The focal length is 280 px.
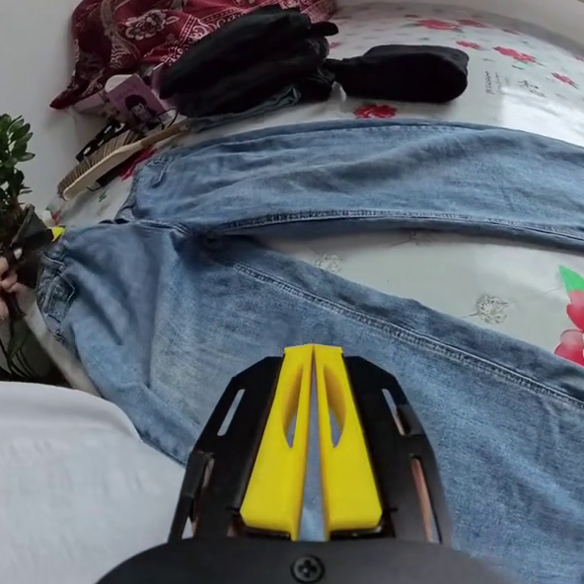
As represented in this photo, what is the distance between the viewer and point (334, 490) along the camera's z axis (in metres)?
0.055

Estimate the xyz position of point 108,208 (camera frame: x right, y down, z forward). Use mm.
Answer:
(-552, -279, 737)

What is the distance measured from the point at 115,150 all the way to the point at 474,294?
105.3cm

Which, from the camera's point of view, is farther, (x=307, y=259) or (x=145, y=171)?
(x=145, y=171)

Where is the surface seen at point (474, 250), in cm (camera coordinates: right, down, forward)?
(23.3, -6.5, 31.8)

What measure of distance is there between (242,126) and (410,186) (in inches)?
19.10

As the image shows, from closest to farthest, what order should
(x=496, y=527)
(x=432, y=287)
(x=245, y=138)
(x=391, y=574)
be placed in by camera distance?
(x=391, y=574) < (x=496, y=527) < (x=432, y=287) < (x=245, y=138)

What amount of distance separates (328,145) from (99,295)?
20.13 inches

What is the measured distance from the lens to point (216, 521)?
1.89 inches

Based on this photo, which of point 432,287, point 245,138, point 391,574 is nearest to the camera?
point 391,574

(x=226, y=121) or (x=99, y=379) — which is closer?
(x=99, y=379)

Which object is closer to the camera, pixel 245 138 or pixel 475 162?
pixel 475 162

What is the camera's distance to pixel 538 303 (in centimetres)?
26.0

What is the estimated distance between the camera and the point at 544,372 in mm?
217

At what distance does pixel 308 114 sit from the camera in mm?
597

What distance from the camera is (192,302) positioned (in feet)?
1.321

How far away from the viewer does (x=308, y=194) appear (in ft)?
1.414

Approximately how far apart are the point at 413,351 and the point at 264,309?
19.3cm

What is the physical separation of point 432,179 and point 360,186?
113mm

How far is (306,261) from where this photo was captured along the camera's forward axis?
1.266 feet

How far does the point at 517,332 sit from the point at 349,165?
0.334 meters

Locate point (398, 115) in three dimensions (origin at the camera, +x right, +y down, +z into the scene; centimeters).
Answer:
(21.3, -37.8, 50.9)

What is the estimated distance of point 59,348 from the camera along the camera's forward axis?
0.518 metres
